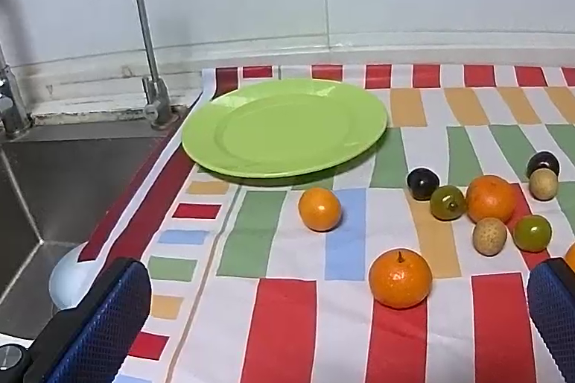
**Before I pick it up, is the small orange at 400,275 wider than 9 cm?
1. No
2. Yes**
1

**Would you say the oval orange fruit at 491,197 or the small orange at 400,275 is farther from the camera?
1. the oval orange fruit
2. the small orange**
1

